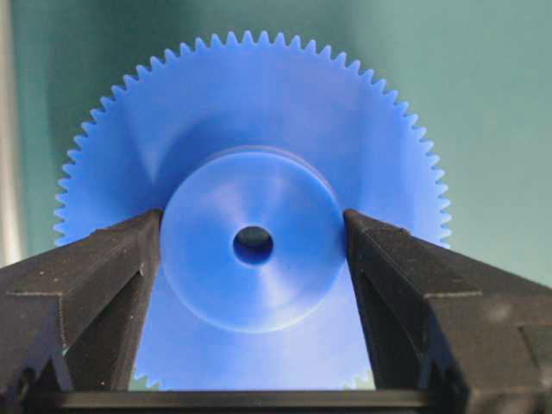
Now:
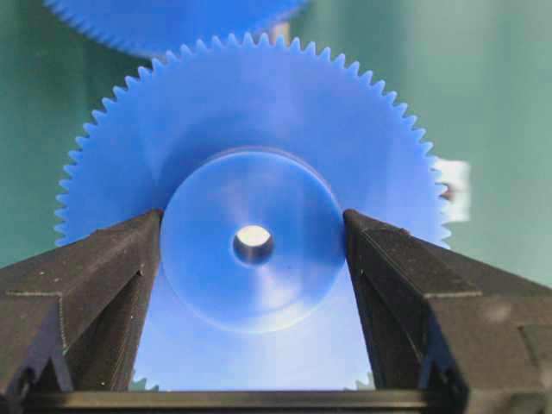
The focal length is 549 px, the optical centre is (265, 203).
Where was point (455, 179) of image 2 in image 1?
hidden
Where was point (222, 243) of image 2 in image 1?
moved
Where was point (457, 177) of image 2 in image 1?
hidden
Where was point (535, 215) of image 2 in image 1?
hidden
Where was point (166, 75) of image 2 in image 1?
moved
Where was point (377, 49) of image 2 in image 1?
out of view
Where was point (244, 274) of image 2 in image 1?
moved
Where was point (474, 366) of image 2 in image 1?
on the gripper
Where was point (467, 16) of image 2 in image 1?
out of view
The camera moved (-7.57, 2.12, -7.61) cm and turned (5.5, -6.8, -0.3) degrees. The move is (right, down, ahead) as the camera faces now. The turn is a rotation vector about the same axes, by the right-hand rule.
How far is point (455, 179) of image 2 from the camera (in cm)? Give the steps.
Match in image 1: hidden, so can't triangulate
Depth by eye ≈ 26.5 cm
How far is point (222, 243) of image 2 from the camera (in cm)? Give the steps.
Match in image 1: it moved, so can't triangulate
Depth by eye ≈ 15.4 cm
